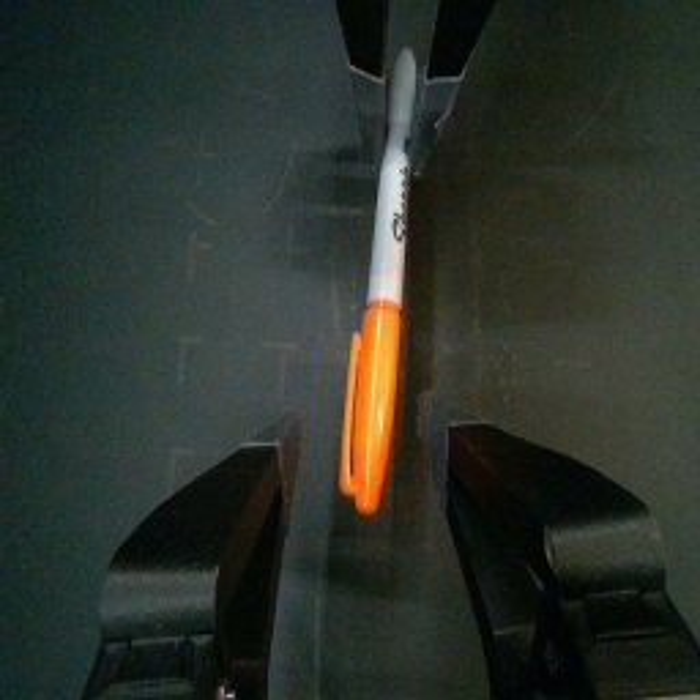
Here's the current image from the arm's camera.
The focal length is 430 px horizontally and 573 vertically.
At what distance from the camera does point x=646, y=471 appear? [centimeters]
Roughly 18.7 cm.
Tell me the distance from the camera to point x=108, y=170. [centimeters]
The depth is 23.2 cm.
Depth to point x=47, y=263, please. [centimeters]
About 22.5 cm.
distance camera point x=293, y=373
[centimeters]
20.6 cm, roughly.
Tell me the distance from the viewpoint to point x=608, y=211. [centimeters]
Around 21.0 cm.
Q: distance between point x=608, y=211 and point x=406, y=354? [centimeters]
About 11.5 cm.
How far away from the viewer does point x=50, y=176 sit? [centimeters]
Around 23.4 cm.
